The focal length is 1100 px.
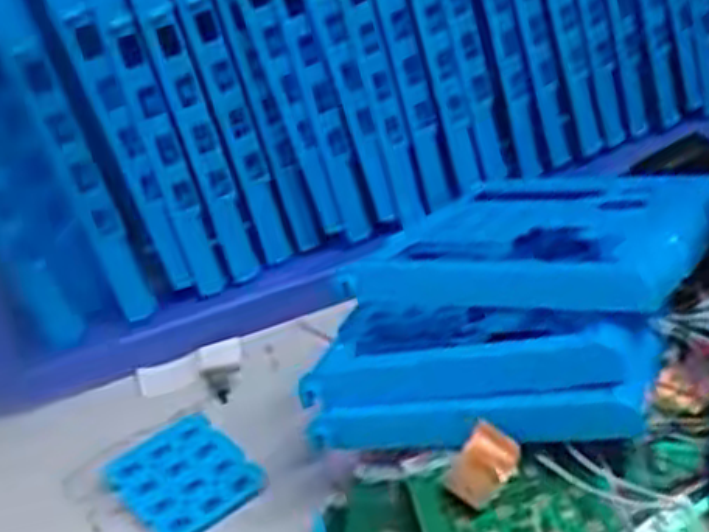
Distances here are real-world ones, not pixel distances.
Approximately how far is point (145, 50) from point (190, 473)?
185 mm

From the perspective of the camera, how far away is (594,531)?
1.275 feet

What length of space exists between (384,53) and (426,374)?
7.19 inches

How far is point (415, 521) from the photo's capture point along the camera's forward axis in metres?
0.404

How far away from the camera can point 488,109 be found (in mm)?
575

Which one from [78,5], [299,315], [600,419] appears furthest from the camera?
[299,315]

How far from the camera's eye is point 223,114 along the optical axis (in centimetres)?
51.9

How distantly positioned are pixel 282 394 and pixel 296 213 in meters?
0.091

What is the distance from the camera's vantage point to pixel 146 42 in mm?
488

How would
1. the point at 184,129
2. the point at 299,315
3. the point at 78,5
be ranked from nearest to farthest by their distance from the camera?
the point at 78,5 < the point at 184,129 < the point at 299,315

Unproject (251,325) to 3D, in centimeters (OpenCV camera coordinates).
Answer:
(-5.2, 3.0, 56.7)

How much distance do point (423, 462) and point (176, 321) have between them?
18.1 cm

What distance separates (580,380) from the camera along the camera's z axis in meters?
0.400

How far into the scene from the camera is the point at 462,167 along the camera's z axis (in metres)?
0.579

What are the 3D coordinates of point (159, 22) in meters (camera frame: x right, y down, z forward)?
(-0.084, -0.105, 0.487)

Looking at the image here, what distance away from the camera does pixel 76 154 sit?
19.59 inches

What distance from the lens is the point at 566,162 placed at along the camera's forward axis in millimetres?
610

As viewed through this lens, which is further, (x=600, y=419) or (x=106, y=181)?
(x=106, y=181)

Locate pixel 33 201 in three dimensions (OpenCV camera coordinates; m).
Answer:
(-0.143, -0.029, 0.506)

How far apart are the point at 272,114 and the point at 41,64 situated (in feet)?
0.363

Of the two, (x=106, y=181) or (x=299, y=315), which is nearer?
(x=106, y=181)

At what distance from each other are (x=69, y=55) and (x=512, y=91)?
226 millimetres

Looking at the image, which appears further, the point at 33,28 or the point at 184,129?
the point at 184,129
